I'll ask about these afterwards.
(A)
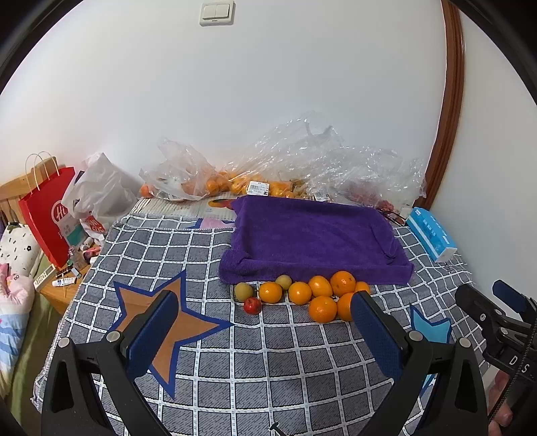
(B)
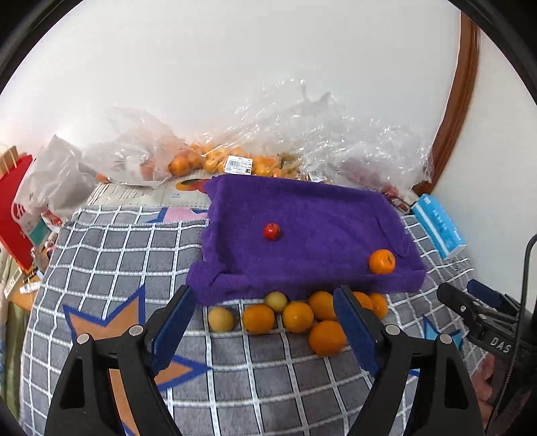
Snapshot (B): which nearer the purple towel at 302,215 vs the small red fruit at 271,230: the small red fruit
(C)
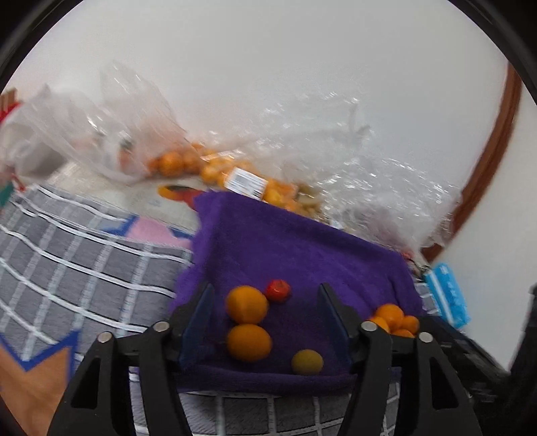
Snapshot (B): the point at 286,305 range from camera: 21.8 cm
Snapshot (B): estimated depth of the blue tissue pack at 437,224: 34.3 cm
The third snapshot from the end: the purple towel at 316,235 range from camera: 42.1 cm
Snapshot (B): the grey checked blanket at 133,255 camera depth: 24.2 cm
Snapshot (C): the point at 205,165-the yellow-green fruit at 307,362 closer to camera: the yellow-green fruit at 307,362
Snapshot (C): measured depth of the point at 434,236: 40.8 cm
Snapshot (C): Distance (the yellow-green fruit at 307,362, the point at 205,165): 29.9 cm
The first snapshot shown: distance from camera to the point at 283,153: 49.7 cm
